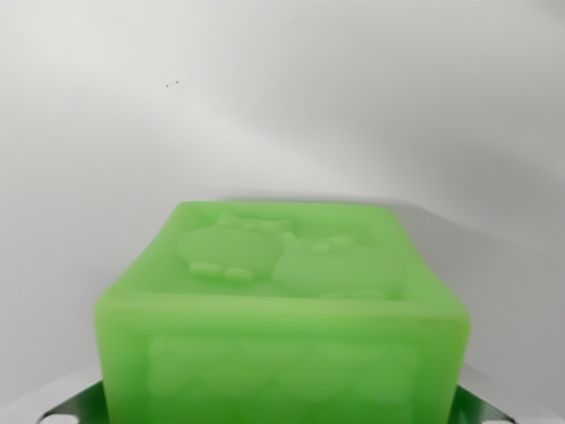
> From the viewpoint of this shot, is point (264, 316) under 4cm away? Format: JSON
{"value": false}
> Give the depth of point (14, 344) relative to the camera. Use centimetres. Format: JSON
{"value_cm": 13.9}
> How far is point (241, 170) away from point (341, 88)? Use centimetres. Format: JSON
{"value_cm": 3.4}
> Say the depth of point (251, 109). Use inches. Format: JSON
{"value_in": 4.6}
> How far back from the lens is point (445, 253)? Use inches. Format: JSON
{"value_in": 5.1}
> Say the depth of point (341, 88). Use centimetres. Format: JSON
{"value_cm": 11.6}
